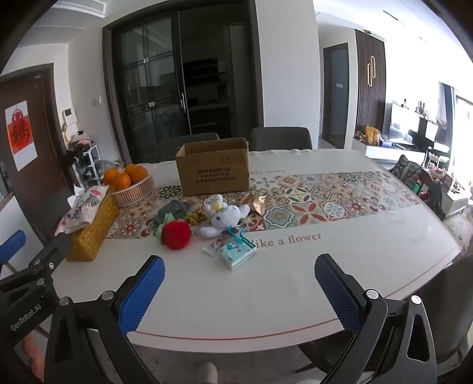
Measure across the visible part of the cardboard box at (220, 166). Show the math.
Actual span ≈ 22.7 cm
Edges: (178, 171), (248, 163)
Apparent span = sqrt((248 - 178)^2 + (171 - 163)^2) = 70 px
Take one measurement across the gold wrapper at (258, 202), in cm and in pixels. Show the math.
Actual span ≈ 7.5 cm
Edges: (244, 196), (266, 206)
Apparent span = sqrt((266 - 244)^2 + (206 - 196)^2) = 24 px
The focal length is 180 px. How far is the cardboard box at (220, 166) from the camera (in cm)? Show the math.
Distance = focal length * actual span / apparent span = 180 * 22.7 / 70 = 58.4 cm
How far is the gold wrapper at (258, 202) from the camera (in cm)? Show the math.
Distance = focal length * actual span / apparent span = 180 * 7.5 / 24 = 56.2 cm
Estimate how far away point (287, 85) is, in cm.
140.7
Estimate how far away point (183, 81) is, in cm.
140.2
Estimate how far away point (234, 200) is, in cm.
58.8
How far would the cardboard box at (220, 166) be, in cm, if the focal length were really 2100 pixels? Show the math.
Distance = focal length * actual span / apparent span = 2100 * 22.7 / 70 = 681.0 cm
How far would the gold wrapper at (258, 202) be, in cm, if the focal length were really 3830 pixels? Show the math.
Distance = focal length * actual span / apparent span = 3830 * 7.5 / 24 = 1196.9 cm
